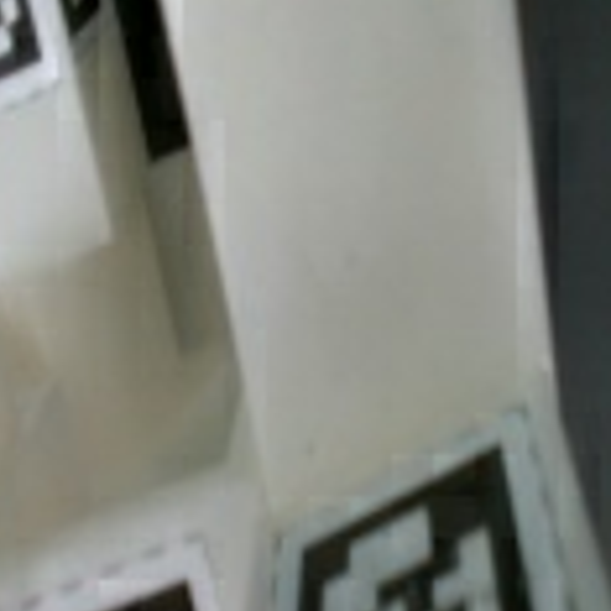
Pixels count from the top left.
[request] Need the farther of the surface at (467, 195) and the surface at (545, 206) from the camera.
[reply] the surface at (545, 206)
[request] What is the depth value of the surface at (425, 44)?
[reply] 0.071 m
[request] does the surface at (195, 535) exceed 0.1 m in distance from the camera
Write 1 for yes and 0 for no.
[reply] 0
